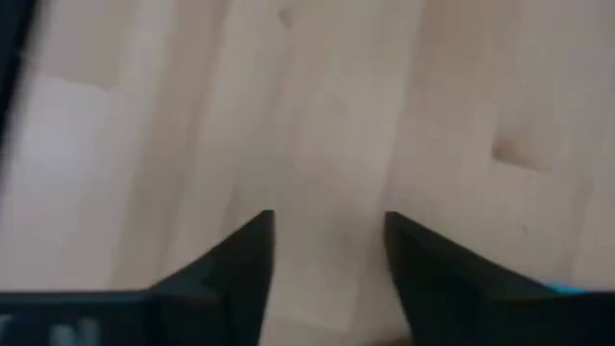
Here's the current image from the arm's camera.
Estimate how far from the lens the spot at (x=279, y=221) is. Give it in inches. 5.9 inches
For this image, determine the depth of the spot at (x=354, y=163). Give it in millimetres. 150 millimetres
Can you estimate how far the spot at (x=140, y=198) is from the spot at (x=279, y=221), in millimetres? 71 millimetres
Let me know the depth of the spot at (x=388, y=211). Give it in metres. 0.147 metres
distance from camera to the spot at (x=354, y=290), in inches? 5.8 inches
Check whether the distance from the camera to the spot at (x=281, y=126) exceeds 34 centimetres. no
